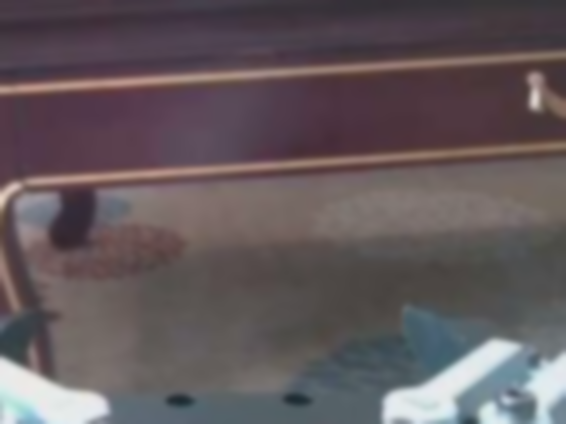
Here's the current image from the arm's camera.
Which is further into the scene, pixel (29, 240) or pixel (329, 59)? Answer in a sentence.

In this photo, of pixel (29, 240) and pixel (329, 59), the more distant one is pixel (29, 240).

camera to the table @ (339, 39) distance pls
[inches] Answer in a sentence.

From where the picture was taken, the table @ (339, 39) is about 29.9 inches away.

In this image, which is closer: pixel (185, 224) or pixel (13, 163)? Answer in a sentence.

Comparing pixel (185, 224) with pixel (13, 163), the nearer to the camera is pixel (13, 163).

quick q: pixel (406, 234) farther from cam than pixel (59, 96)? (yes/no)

yes

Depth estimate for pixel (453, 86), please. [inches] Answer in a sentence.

The distance between the camera and pixel (453, 86) comes out to 31.4 inches.

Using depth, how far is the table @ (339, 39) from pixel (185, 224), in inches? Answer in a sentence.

A straight line from the table @ (339, 39) to pixel (185, 224) would be 36.3 inches long.

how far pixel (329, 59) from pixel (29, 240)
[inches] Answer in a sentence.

The 3D distance between pixel (329, 59) and pixel (29, 240) comes to 38.1 inches.

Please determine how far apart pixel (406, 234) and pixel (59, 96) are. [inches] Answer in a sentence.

Going straight from pixel (406, 234) to pixel (59, 96) covers 36.7 inches.

